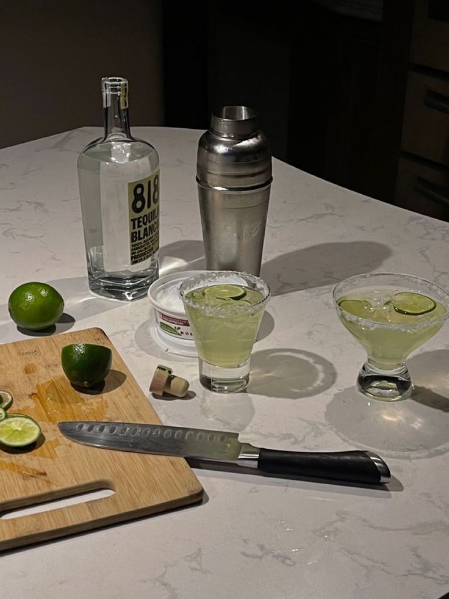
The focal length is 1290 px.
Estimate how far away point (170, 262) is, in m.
1.568
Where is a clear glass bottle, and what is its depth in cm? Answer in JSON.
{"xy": [120, 203], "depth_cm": 142.4}
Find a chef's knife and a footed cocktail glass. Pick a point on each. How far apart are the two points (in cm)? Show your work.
Chef's knife: pixel (229, 450), depth ~ 118.3 cm
Footed cocktail glass: pixel (224, 324), depth ~ 125.4 cm
Gap in the image plane ~ 11.4 cm
Depth gap = 125.4 - 118.3 = 7.1 cm
Straight-line distance = sqrt(gap in the image plane**2 + depth gap**2) = sqrt(11.4**2 + 7.1**2) = 13.4 cm
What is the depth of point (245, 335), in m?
1.267
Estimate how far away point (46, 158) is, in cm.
187.2
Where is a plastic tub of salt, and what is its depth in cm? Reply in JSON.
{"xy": [171, 314], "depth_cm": 134.2}
